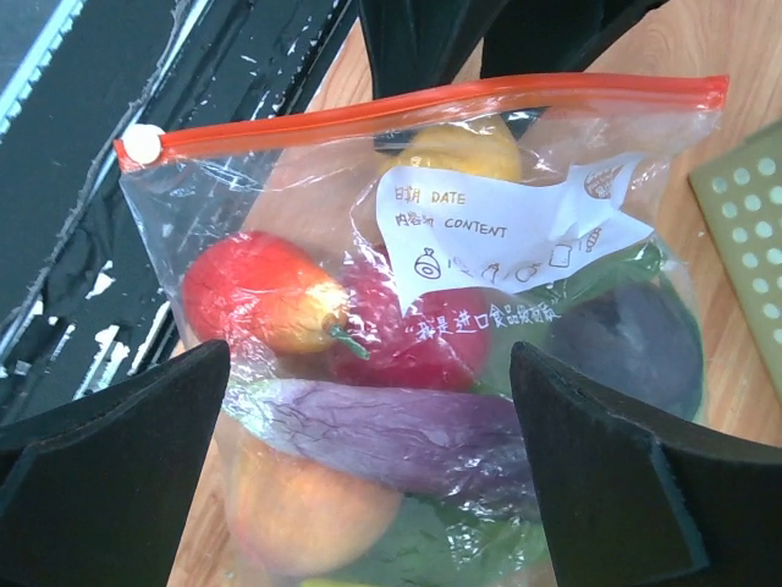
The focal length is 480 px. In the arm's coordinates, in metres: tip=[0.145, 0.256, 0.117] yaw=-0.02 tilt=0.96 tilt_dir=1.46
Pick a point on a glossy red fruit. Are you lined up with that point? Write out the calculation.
Glossy red fruit: pixel (435, 347)
Spot straight below the gripper: (362, 350)
Offset right in the picture ~ 0.025 m
Offset up in the picture ~ 0.001 m
Picture right, in the arm's axes = (cos(yaw), sin(yaw)) = (cos(-0.02), sin(-0.02)) = (1.000, -0.020)
Picture up, in the arm's axes = (-sin(yaw), cos(yaw)) = (0.020, 1.000)
Move = offset right * picture right + offset up * picture up = 0.025 * (1.000, -0.020) + 0.001 * (0.020, 1.000) = (0.025, 0.001) m
Goal = tip + move = (0.145, 0.256) + (0.025, 0.001) = (0.170, 0.257) m
Distance to move = sqrt(0.025**2 + 0.001**2) = 0.025 m
Lined up (within 0.02 m)? 0.025 >= 0.02, so no
